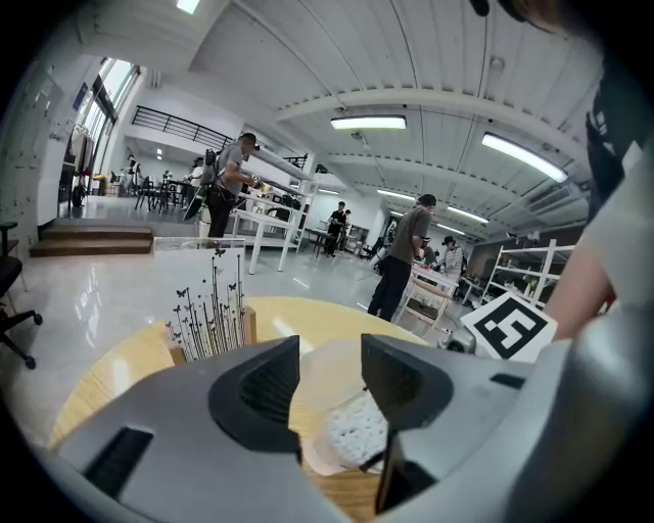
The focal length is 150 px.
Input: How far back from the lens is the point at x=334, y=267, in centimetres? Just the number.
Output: 361.4
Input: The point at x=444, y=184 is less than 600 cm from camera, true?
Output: yes
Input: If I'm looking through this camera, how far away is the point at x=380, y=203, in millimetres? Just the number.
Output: 4818
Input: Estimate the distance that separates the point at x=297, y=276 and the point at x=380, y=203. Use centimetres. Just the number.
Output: 389.0
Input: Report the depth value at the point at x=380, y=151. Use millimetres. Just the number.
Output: 2988
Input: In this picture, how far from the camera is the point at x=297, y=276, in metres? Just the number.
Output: 2.425
